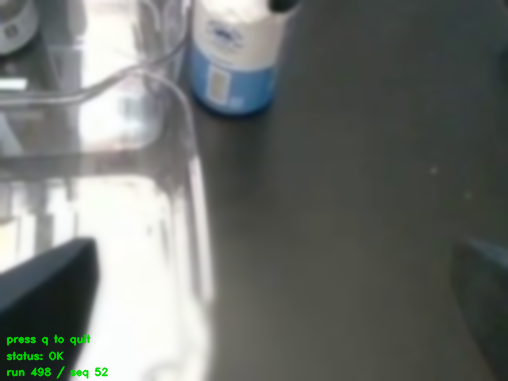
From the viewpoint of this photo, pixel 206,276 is 22.6 centimeters away.
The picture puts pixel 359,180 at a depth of 36.4 centimeters.
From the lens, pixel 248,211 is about 34.3 centimeters away.
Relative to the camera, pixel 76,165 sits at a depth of 33.9 centimeters.
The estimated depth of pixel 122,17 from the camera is 39.4 centimeters.
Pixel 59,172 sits 33.4 centimeters from the camera.
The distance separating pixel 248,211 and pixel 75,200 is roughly 11.6 centimeters.
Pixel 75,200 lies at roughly 32.8 centimeters from the camera.
